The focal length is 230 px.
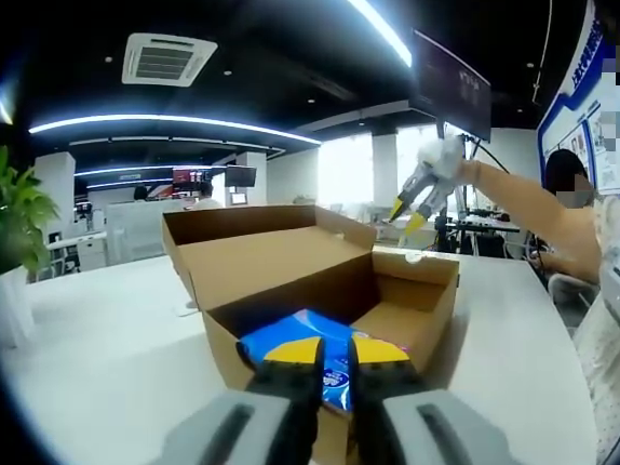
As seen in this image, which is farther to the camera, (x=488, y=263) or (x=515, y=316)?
(x=488, y=263)

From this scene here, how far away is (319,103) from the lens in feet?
11.79

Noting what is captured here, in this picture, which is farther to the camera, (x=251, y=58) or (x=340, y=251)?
(x=251, y=58)

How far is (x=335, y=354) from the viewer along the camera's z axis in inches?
6.49

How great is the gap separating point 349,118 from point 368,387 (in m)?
4.79

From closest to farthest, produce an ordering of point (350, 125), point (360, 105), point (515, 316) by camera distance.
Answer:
point (515, 316), point (360, 105), point (350, 125)

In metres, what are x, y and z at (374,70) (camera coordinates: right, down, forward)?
(0.824, -2.251, 2.474)

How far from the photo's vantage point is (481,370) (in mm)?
162

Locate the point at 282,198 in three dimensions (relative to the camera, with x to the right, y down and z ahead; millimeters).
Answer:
(-735, -900, 5964)

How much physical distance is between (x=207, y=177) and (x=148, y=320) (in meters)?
3.22

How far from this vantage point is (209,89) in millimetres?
2560

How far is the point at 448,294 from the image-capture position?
0.23 metres

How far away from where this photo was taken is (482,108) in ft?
2.41

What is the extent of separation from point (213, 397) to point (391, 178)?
489.7cm

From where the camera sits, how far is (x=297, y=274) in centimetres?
26.9

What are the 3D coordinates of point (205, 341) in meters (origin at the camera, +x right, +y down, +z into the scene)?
(-0.149, 0.149, 0.268)

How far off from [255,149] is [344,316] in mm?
5935

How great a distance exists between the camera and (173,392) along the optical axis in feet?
0.53

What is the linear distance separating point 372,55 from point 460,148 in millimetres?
2780

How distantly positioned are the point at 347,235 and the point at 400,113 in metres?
4.56

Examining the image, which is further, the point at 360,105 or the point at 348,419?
the point at 360,105

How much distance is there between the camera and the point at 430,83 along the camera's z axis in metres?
0.63

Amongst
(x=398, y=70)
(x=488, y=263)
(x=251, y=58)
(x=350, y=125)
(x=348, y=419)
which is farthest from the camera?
(x=350, y=125)
